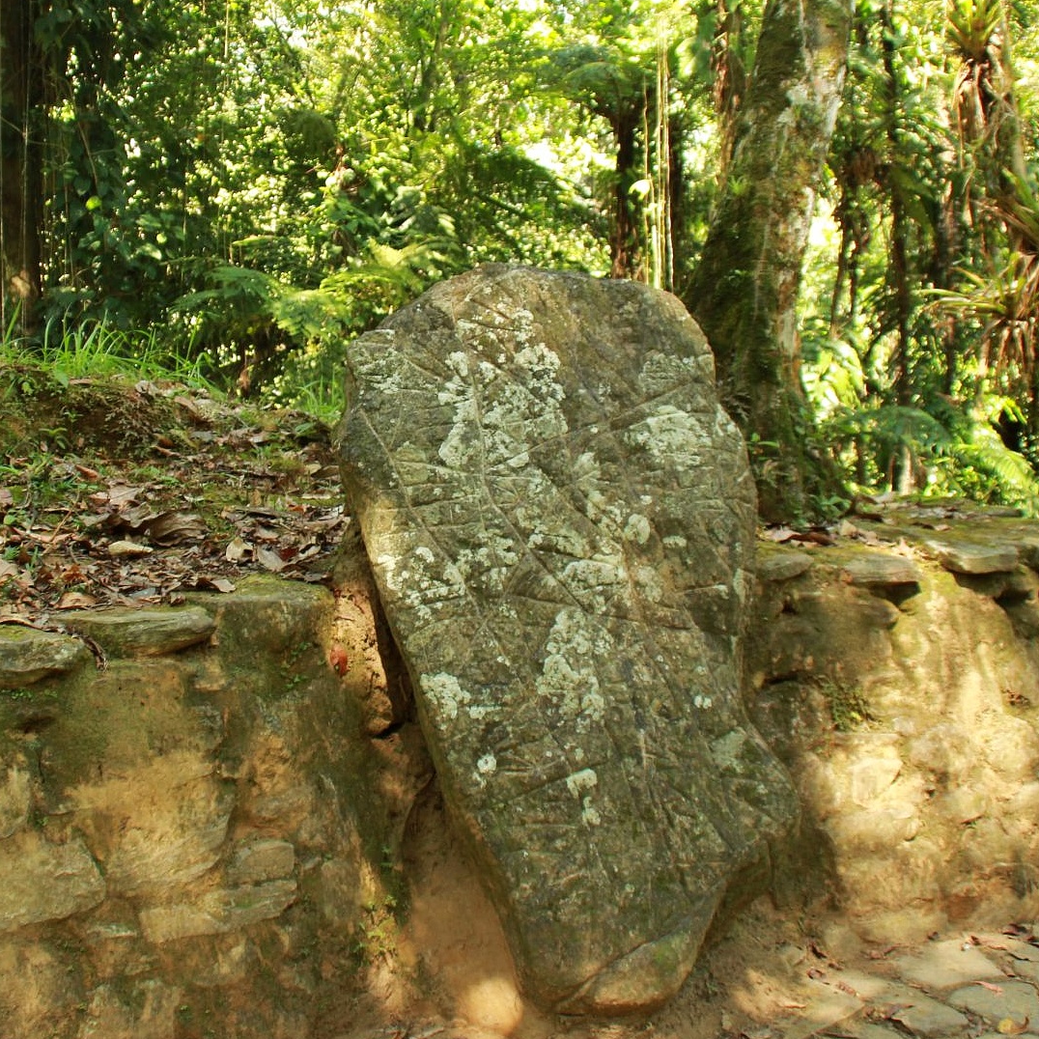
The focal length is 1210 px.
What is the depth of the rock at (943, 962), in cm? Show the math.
Edges: (900, 976), (990, 959)
True size ≈ 24.7 cm
Size in the image = sqrt((990 - 900)^2 + (976 - 959)^2) = 92 px
Distance from the camera = focal length * true size / size in the image = 1210 * 24.7 / 92 = 324.9 cm
